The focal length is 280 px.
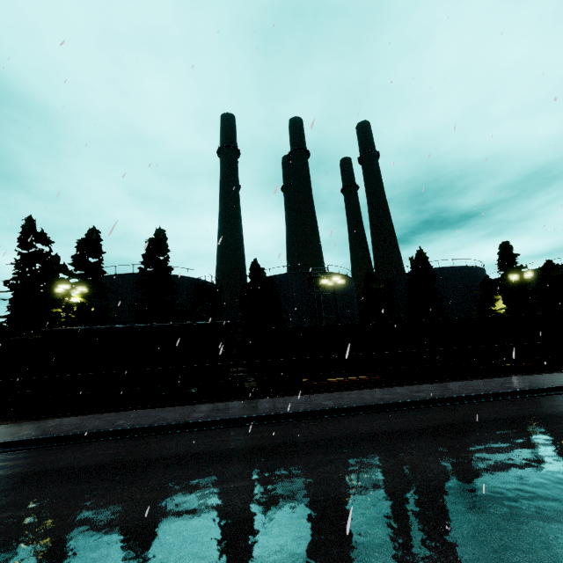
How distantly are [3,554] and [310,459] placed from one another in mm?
5338

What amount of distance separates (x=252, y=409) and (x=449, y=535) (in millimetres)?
10234

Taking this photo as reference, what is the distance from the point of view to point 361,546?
350 centimetres

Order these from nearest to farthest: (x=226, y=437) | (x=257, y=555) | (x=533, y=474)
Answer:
(x=257, y=555) < (x=533, y=474) < (x=226, y=437)

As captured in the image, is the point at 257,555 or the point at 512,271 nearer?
the point at 257,555

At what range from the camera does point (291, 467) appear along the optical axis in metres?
6.26

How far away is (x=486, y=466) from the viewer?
559cm

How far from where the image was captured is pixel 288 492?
5090 mm

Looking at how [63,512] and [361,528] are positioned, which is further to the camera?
[63,512]

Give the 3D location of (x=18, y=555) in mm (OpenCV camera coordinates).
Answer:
(-3557, 3700, 3801)

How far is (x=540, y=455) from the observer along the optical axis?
598 cm

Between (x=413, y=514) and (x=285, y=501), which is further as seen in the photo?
(x=285, y=501)

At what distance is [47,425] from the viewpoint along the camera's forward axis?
12.8 metres

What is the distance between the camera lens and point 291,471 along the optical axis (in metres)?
6.01

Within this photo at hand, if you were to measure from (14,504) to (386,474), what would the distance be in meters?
7.18

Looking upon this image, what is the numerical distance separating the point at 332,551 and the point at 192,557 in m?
1.76

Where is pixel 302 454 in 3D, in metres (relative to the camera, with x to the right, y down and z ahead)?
(0.52, 4.35, 7.09)

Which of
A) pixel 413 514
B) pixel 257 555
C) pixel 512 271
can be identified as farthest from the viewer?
pixel 512 271

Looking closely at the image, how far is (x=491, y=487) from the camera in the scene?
4.74 m

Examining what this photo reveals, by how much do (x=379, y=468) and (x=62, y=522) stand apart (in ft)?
18.9

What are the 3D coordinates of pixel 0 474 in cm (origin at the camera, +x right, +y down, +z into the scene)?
(-720, 494, 721)

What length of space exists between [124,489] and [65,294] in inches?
1494

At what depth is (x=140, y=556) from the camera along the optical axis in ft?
11.8
